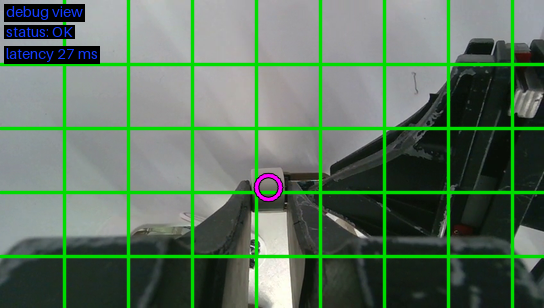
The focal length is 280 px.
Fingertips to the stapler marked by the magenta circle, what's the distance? 0.8 inches
